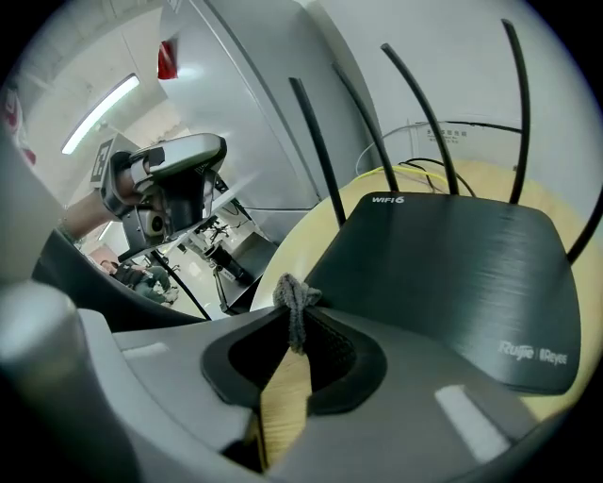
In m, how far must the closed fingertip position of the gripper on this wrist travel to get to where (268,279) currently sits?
0.119

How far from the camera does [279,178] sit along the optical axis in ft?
1.196

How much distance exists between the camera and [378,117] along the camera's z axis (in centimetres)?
31.4

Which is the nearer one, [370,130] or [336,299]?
[336,299]

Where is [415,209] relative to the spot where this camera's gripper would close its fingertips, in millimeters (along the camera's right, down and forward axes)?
(128, -82, 17)

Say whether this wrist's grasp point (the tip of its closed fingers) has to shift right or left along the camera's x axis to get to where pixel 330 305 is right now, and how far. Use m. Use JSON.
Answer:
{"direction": "right", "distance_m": 0.029}

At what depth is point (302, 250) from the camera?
0.228 meters

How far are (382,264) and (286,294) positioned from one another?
80 mm

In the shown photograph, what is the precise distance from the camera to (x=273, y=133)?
0.260 metres

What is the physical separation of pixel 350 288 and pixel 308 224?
0.184 meters

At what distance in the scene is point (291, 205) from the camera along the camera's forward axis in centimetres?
41.8

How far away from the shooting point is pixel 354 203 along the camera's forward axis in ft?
0.835

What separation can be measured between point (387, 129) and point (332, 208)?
32.8 centimetres

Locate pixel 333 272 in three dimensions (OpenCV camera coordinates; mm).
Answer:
(29, 31, 122)

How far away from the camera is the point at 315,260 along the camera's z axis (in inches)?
7.77

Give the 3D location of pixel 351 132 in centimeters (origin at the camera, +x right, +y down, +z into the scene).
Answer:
(20.7, -42.5, 47.9)

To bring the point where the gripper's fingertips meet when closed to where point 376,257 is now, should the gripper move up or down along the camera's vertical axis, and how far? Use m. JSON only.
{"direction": "up", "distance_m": 0.036}

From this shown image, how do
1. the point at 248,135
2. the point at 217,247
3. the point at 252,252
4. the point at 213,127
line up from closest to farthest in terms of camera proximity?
the point at 248,135 < the point at 213,127 < the point at 217,247 < the point at 252,252

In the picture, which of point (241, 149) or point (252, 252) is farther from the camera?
point (252, 252)

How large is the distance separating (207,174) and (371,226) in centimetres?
18.6

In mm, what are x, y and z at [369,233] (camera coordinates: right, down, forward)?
(69, -4, 134)

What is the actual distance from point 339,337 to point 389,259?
0.242 ft

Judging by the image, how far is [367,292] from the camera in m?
0.094

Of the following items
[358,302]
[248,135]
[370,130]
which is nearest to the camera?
[358,302]

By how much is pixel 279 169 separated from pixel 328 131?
22.0cm

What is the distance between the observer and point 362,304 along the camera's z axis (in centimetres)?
9.1

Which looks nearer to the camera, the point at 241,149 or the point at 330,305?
the point at 330,305
